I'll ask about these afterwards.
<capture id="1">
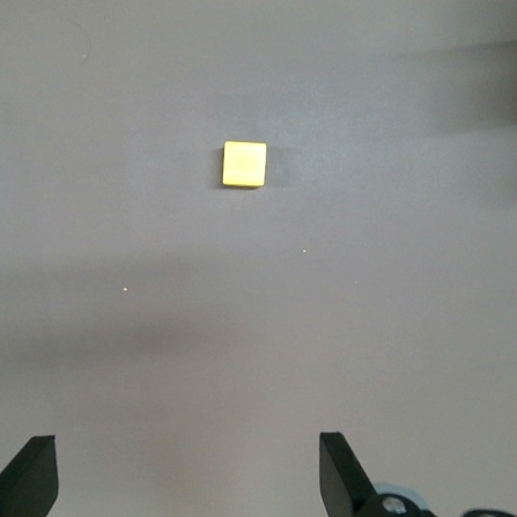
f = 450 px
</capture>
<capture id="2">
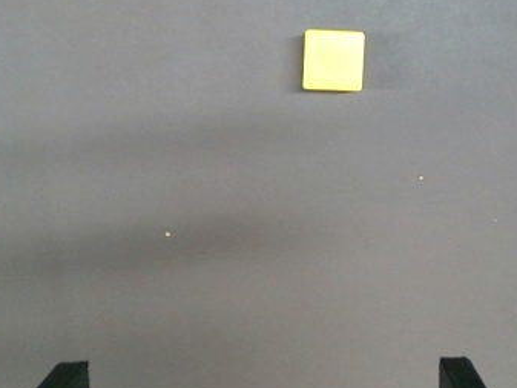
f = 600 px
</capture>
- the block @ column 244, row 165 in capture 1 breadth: 0.056 m
